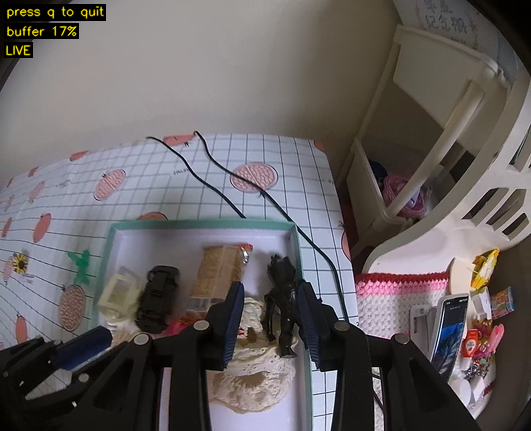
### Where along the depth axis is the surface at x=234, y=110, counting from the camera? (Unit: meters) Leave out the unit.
0.317

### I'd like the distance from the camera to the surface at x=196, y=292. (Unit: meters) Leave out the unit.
0.163

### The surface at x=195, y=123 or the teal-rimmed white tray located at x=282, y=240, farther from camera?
surface at x=195, y=123

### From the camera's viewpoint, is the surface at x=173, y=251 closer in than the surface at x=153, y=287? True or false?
False.

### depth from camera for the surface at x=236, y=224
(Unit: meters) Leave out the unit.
0.214

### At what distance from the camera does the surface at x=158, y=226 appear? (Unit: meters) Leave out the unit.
0.206

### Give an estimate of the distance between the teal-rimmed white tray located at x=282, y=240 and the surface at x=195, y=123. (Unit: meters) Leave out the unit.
0.281

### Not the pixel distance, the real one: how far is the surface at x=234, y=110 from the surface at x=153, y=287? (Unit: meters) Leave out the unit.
0.314

